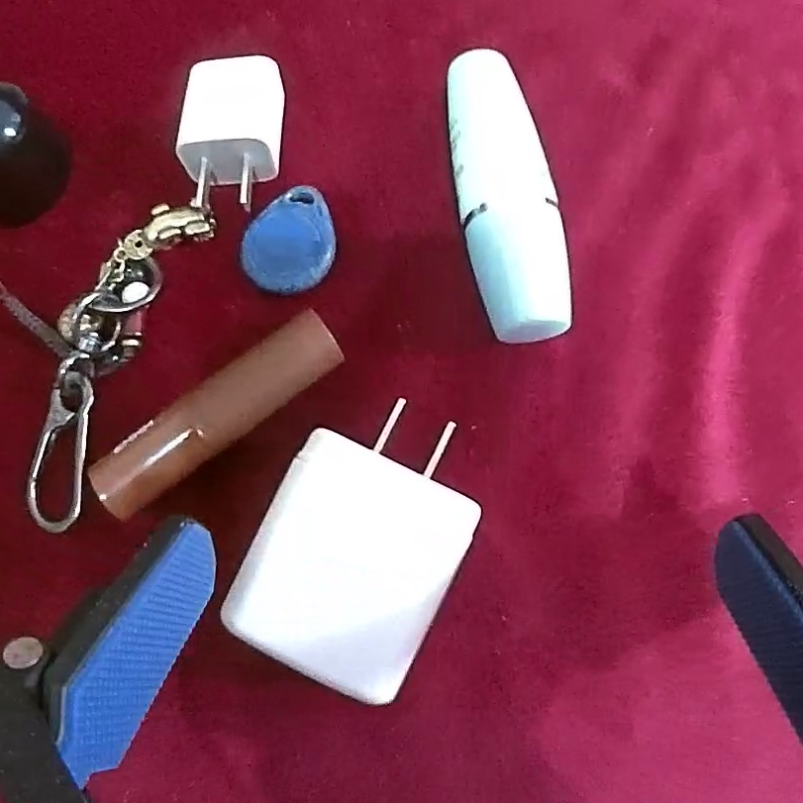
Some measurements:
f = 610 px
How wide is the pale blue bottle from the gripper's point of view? The span of the pale blue bottle from edge to edge is 26 mm.
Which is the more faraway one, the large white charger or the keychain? Looking at the large white charger and the keychain, the one further back is the keychain.
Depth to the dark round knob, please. The range from the camera to the dark round knob is 133 mm.
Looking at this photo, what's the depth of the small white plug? The z-distance from the camera to the small white plug is 149 mm.
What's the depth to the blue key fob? The range from the camera to the blue key fob is 159 mm.
